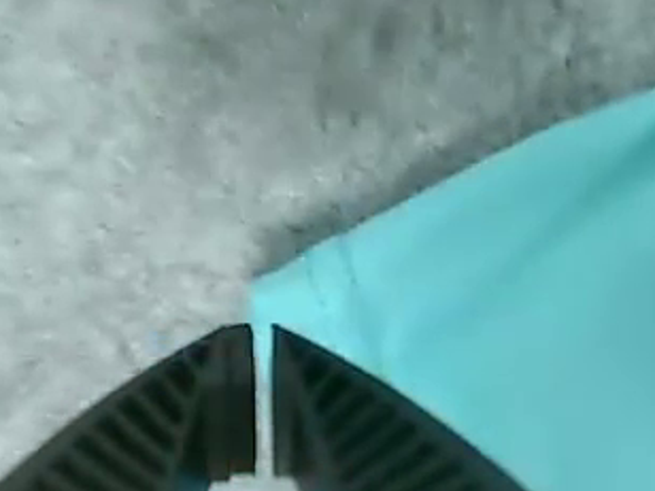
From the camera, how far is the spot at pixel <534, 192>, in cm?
about 16.1 cm
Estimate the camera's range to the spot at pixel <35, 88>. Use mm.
about 179 mm
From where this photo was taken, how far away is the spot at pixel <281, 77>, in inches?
about 6.7 in
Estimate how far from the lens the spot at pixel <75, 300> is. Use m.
about 0.186 m
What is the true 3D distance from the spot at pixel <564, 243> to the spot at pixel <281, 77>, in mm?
about 57 mm
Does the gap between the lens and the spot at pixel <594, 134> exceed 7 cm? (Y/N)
Y
